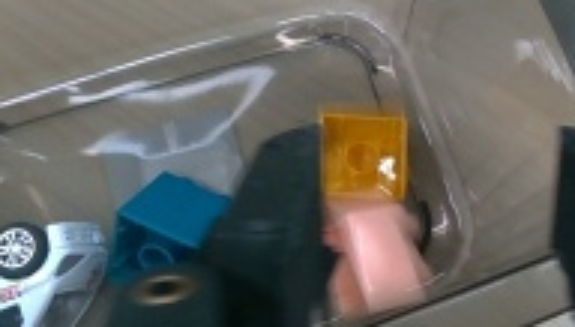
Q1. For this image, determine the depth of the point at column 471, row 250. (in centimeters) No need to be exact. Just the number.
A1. 24

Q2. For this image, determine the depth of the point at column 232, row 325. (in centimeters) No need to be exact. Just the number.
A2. 8

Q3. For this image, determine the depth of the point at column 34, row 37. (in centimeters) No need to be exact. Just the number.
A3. 29

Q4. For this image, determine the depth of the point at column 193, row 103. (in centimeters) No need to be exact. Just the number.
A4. 27

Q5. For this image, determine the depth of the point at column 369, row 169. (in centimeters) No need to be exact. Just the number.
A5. 24

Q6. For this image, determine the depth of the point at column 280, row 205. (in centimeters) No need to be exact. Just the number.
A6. 8

